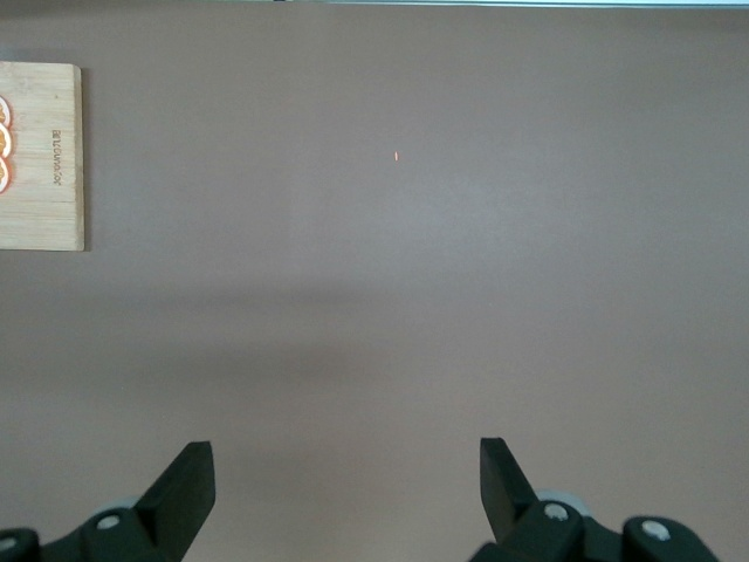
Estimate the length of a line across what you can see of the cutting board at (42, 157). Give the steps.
Real size ~ 23.6 cm
Edge pixels: (42, 63), (42, 248)
Size in the image = 248 - 63 = 185 px
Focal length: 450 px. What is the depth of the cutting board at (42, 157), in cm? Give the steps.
Depth = focal length * real size / size in the image = 450 * 23.6 / 185 = 57.4 cm
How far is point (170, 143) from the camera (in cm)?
59.5
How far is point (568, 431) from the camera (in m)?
0.615
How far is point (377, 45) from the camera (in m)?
0.581
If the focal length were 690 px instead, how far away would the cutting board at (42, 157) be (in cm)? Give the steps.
Depth = focal length * real size / size in the image = 690 * 23.6 / 185 = 88.0 cm
